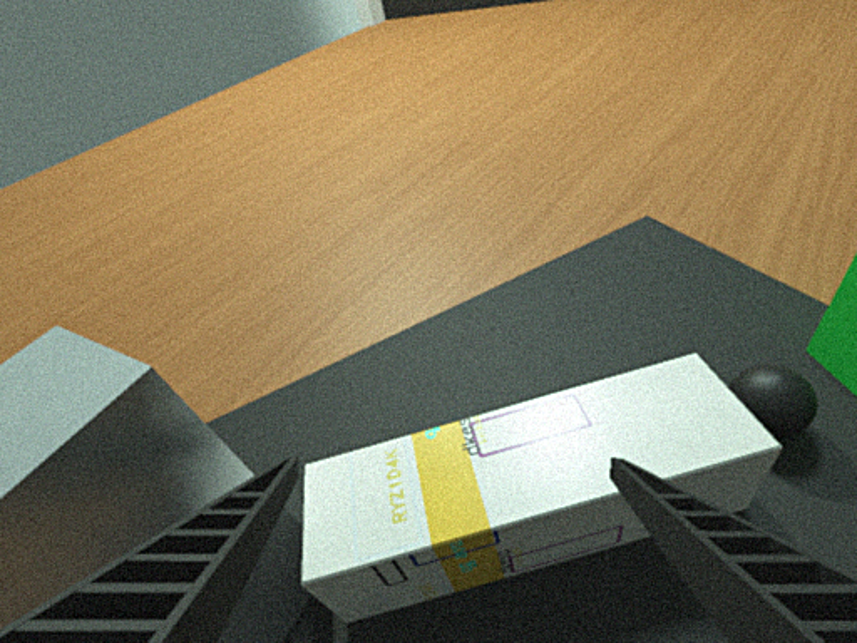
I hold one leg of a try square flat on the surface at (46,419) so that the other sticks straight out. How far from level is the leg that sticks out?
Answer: roughly 90°
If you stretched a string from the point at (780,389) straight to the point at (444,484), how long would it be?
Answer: roughly 136 mm
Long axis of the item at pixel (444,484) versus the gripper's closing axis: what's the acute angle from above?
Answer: roughly 10°
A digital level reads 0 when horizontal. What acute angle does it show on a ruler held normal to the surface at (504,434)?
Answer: roughly 90°
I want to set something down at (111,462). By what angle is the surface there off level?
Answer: roughly 90°
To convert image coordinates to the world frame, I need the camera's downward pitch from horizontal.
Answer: roughly 41°
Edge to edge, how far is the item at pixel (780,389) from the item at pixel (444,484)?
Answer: roughly 15 mm
